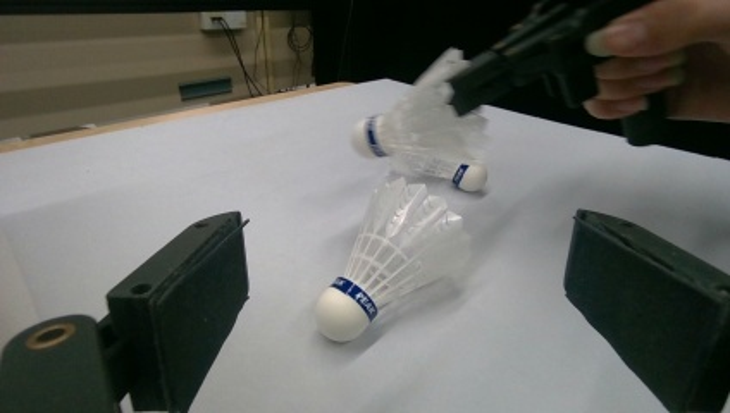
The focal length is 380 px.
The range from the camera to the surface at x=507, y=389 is 16.0 centimetres.
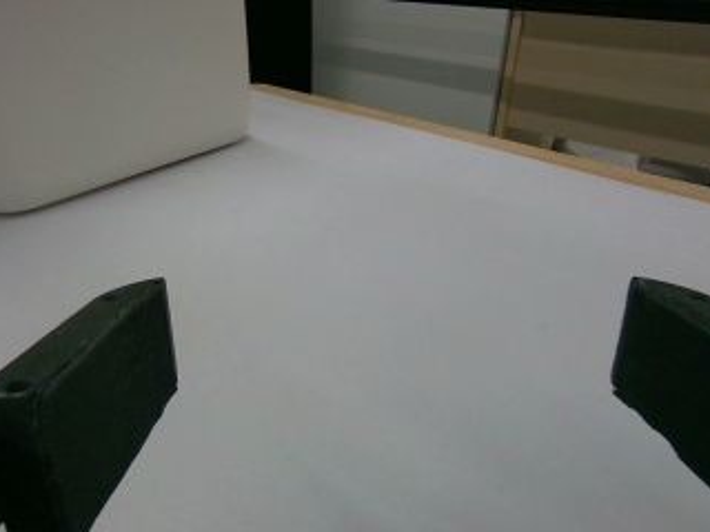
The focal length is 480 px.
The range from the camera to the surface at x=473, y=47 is 142.7 centimetres.
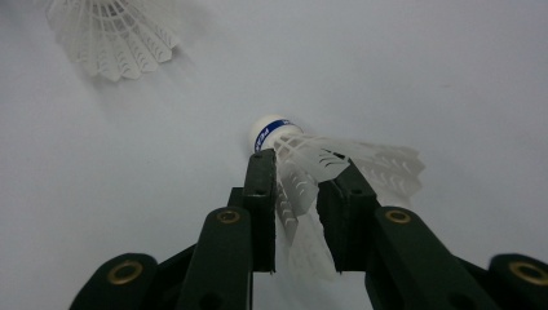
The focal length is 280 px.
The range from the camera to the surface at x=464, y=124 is 16.7 centimetres.
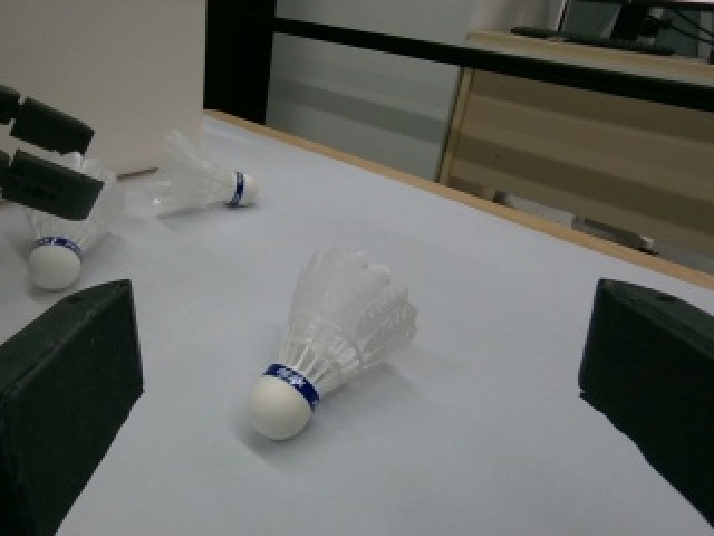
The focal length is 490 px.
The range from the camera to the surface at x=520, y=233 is 42.7 centimetres.
